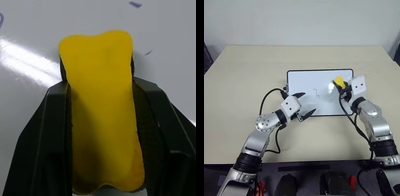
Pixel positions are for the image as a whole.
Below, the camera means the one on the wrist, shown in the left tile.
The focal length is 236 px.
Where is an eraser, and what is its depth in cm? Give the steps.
Pixel: (101, 103)
Edge pixels: (94, 35), (109, 184)
Apparent size = √((109 - 94)² + (184 - 35)²) = 150 px
Physical size ≈ 6.3 cm
Depth = focal length · physical size / apparent size = 236 · 6.3 / 150 = 9.9 cm
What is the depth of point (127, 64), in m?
0.102
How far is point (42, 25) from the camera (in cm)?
14.7
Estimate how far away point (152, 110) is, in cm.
7.3
